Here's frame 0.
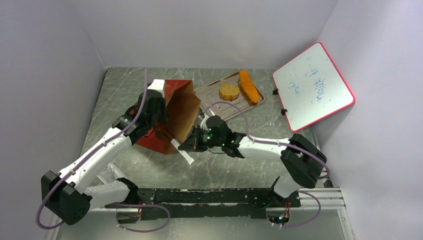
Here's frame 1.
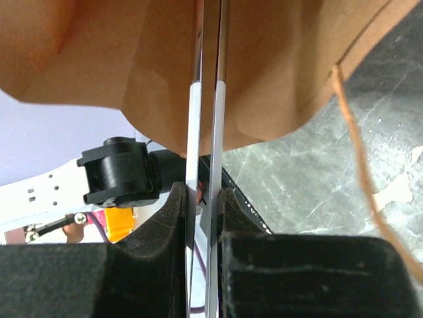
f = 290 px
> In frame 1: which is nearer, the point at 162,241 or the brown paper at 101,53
point at 162,241
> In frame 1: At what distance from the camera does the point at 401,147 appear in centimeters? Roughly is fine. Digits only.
18
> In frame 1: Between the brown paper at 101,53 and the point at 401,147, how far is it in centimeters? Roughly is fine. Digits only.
19
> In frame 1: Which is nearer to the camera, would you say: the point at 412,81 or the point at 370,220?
point at 412,81
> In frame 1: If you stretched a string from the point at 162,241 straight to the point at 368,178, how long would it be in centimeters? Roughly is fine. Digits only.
18
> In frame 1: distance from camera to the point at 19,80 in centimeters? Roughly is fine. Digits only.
15
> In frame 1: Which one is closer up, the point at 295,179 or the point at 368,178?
point at 368,178
